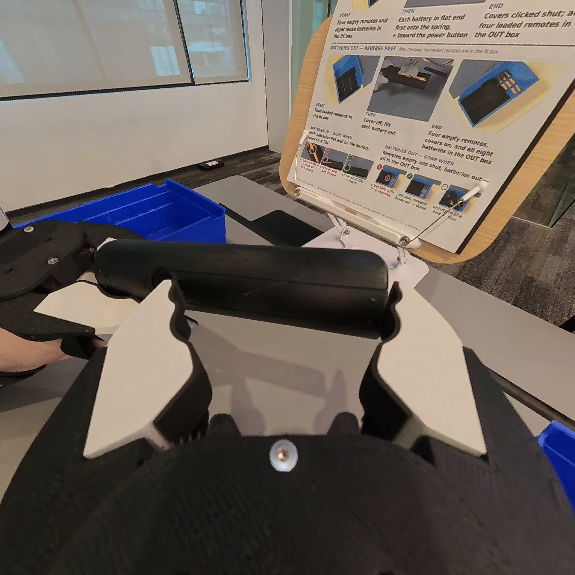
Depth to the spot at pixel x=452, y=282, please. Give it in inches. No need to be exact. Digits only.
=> 18
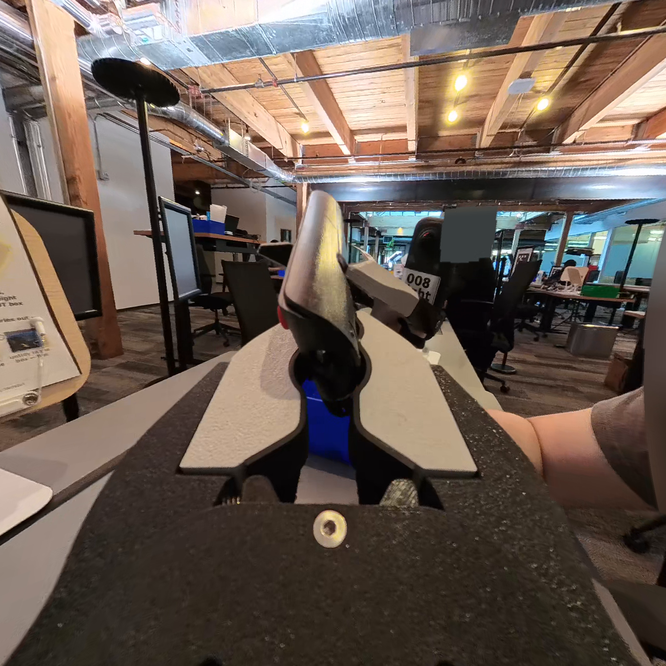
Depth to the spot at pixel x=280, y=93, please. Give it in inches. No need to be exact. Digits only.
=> 167
